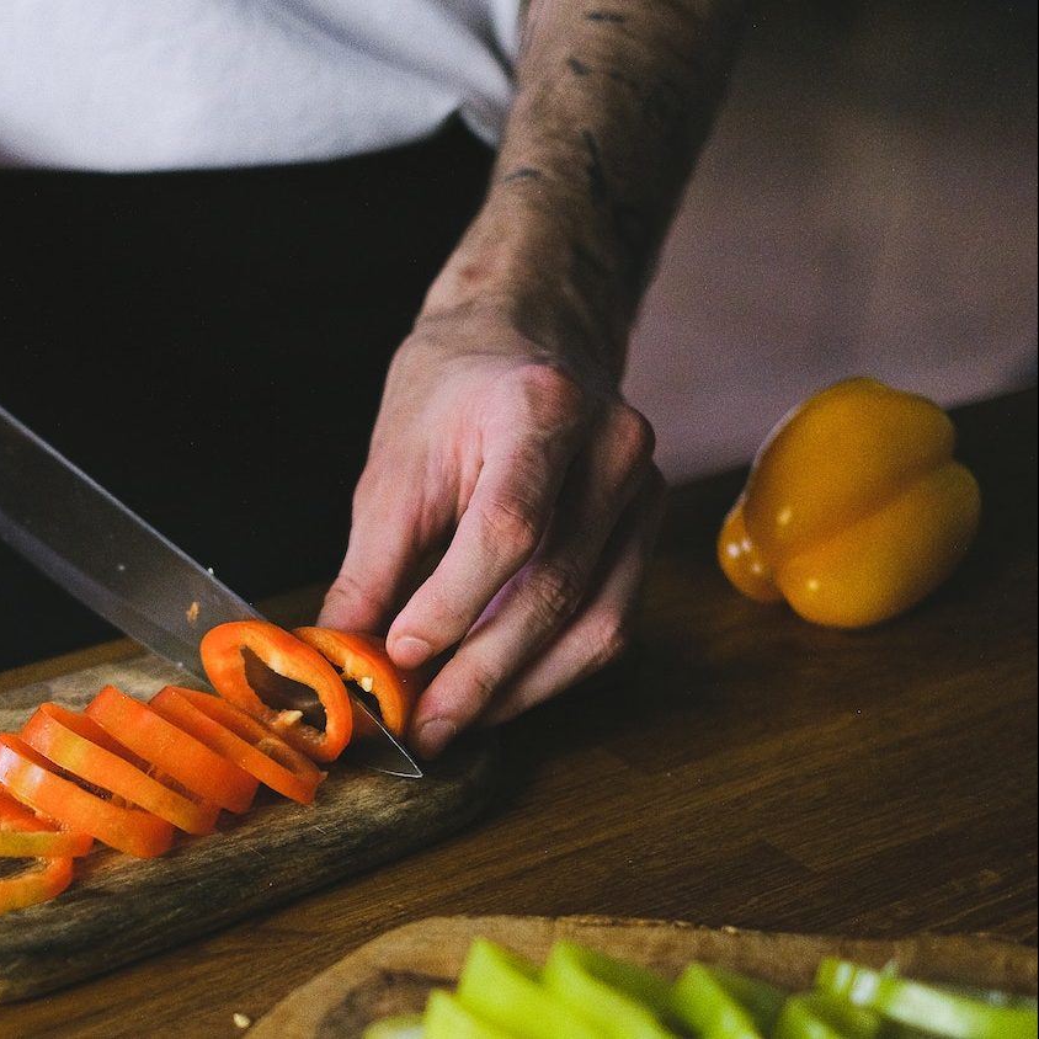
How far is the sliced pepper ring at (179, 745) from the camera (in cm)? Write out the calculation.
Opposite edges: (93, 698), (251, 804)
Real span ~ 5.4 cm
Apparent span = sqrt((251 - 93)**2 + (804 - 698)**2) = 190 px
Focal length ~ 3920 px
Distance = focal length * real span / apparent span = 3920 * 5.4 / 190 = 111.4 cm
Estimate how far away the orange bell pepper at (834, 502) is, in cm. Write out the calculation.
Opposite edges: (919, 395), (804, 620)
Real span ~ 8.2 cm
Apparent span = sqrt((919 - 804)**2 + (620 - 395)**2) = 253 px
Distance = focal length * real span / apparent span = 3920 * 8.2 / 253 = 127.1 cm
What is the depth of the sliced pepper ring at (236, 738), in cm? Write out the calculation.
Opposite edges: (163, 689), (317, 791)
Real span ~ 5.4 cm
Apparent span = sqrt((317 - 163)**2 + (791 - 689)**2) = 185 px
Distance = focal length * real span / apparent span = 3920 * 5.4 / 185 = 114.4 cm
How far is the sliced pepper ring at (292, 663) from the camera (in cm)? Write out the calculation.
Opposite edges: (205, 634), (353, 735)
Real span ~ 5.3 cm
Apparent span = sqrt((353 - 205)**2 + (735 - 634)**2) = 179 px
Distance = focal length * real span / apparent span = 3920 * 5.3 / 179 = 116.1 cm
